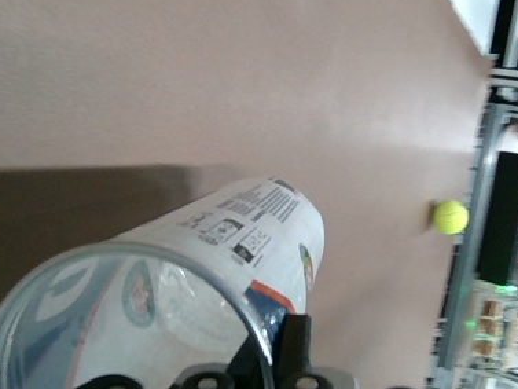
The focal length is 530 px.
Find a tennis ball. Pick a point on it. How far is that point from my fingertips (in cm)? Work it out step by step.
Where the fingertips would meet: at (278, 365), depth ≈ 16.4 cm
Tennis ball: at (449, 213), depth ≈ 103.6 cm
Forward = object depth - fingertip depth = 103.6 - 16.4 = 87.2 cm
Right of the fingertips ≈ 27.8 cm
Down from the fingertips ≈ 3.4 cm
Distance = sqrt(forward^2 + right^2 + down^2) = sqrt(87.2^2 + 27.8^2 + 3.4^2) = 91.6 cm
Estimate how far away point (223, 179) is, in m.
0.365
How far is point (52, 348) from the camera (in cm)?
15.8
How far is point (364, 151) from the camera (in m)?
0.619
